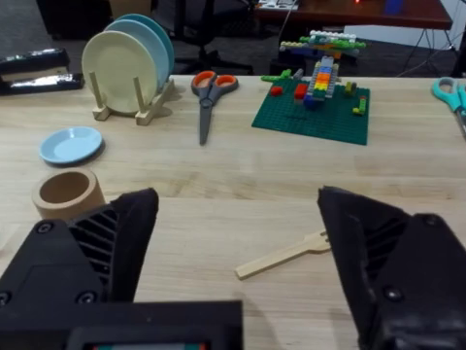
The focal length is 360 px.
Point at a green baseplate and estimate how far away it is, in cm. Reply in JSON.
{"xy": [330, 122], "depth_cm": 50.9}
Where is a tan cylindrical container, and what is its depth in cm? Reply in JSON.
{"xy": [60, 189], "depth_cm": 35.8}
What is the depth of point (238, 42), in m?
2.86
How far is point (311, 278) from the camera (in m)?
0.32
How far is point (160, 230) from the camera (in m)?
0.37
